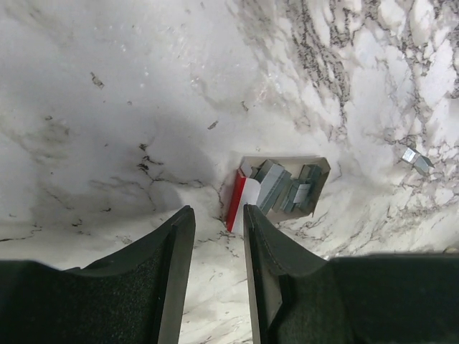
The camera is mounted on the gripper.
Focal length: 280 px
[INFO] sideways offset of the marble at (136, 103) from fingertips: 3 cm to the left
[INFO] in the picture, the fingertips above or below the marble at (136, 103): below
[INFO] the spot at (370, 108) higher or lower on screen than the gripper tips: higher
